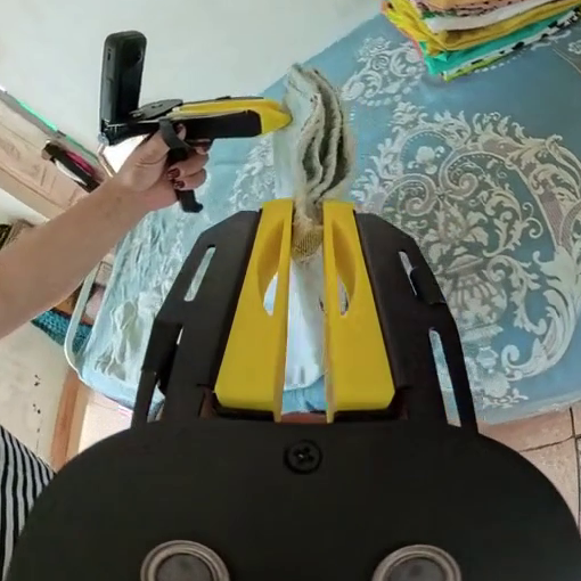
Need depth of the surface at (518, 56) from the camera. [cm] Roughly is fine. 39 cm.
What is the range offset of the surface at (80, 84) behind the surface at (243, 9) in cm? Roughly is fine. 25 cm.
The surface at (477, 165) — depth in cm? Roughly is fine. 43 cm.
distance from camera to the surface at (456, 305) in cm? Roughly is fine. 40 cm.
How far away from the viewer does the surface at (46, 62) sit in cm? Roughly is fine. 90 cm.
What's the range from the camera to the surface at (497, 188) in cm? Roughly is fine. 40 cm.
Checking: how far is the surface at (518, 56) from the surface at (456, 305) in cm? Roughly is fine. 50 cm.
Please give distance of the surface at (243, 9) from the surface at (46, 62). [cm] Roughly is fine. 94 cm.
